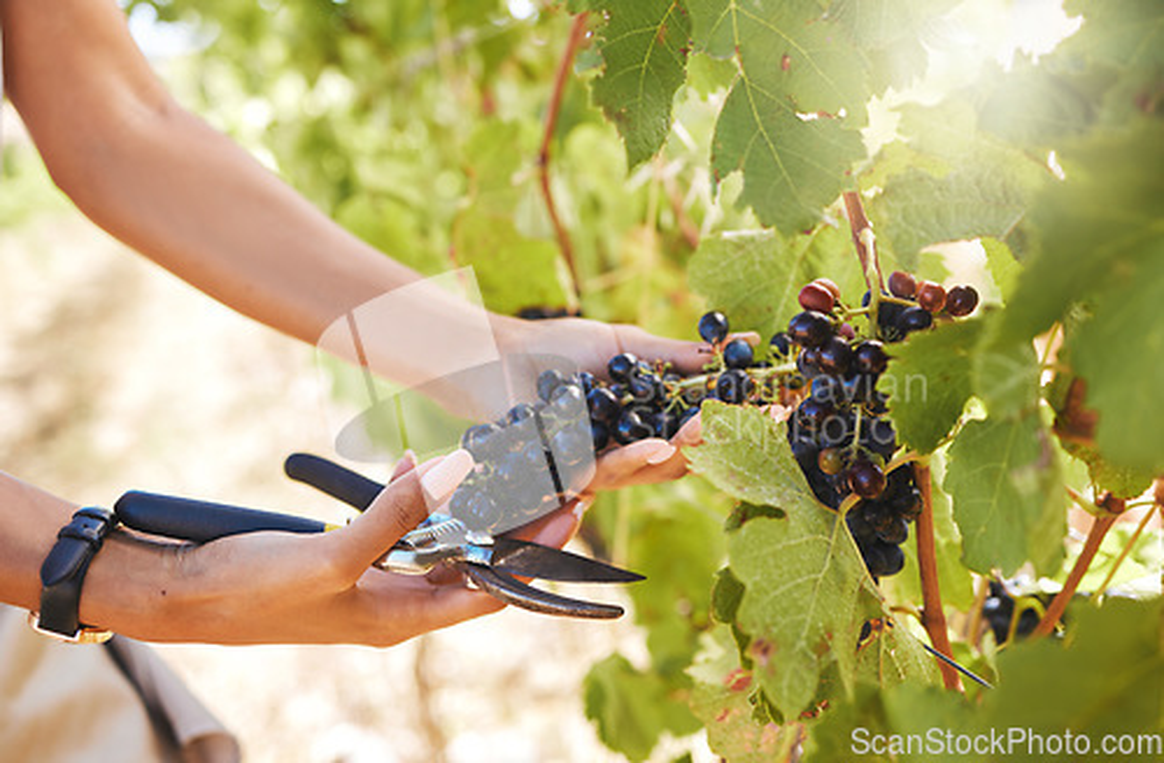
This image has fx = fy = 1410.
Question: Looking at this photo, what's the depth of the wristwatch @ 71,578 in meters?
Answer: 0.580 m

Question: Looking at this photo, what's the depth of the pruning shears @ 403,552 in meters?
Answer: 0.573 m

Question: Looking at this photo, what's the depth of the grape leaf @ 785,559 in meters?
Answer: 0.467 m

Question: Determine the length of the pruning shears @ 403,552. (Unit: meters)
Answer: 0.214 m

